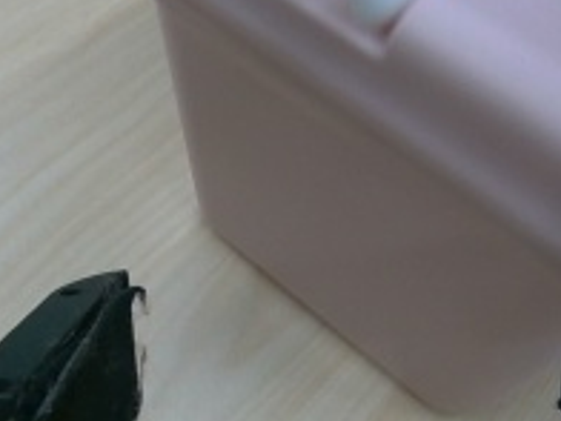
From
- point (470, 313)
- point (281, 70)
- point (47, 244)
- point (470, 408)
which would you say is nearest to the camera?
point (281, 70)

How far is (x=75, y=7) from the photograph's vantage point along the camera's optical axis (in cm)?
33.8

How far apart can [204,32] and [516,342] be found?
0.377ft

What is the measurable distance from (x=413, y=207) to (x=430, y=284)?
0.029m

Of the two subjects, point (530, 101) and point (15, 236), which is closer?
point (530, 101)

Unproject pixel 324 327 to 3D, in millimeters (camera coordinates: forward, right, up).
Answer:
(244, 18, -47)

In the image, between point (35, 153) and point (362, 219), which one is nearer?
point (362, 219)

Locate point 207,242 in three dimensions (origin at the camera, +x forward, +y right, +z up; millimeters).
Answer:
(264, -30, -14)

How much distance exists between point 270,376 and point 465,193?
13.2 cm

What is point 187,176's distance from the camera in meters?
0.282

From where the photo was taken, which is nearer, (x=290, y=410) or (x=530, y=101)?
(x=530, y=101)

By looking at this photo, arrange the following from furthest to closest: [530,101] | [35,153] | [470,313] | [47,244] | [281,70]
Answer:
1. [35,153]
2. [47,244]
3. [470,313]
4. [281,70]
5. [530,101]

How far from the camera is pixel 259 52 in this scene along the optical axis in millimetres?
149

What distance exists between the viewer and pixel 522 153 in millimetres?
115

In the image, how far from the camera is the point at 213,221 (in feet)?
0.830

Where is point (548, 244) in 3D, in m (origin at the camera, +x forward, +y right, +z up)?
(0.125, 0.055, -0.007)

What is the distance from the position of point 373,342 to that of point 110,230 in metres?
0.121

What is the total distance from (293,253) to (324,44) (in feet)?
0.335

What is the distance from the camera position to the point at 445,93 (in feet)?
0.386

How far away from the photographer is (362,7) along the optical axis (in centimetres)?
11.9

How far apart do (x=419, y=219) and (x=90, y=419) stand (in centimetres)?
10.0

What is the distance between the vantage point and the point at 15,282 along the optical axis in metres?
0.254

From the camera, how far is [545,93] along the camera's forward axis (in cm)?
11.0
